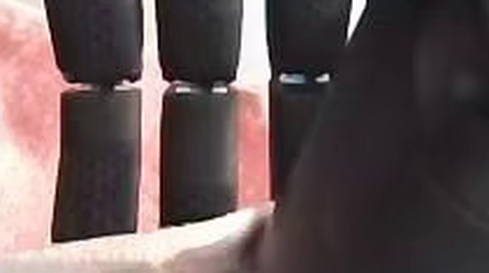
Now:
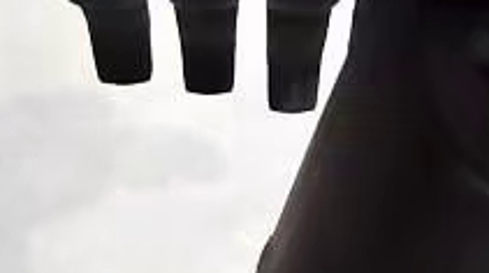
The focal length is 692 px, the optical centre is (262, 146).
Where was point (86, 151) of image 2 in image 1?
moved
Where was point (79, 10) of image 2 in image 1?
moved
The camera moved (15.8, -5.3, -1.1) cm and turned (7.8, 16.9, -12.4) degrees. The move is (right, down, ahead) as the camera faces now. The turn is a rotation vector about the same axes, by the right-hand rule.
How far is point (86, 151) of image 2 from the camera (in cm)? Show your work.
Same point in image 1: it moved, so can't triangulate
Depth ~ 5.7 cm
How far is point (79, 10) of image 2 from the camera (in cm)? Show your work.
Same point in image 1: it moved, so can't triangulate
Depth ~ 5.4 cm
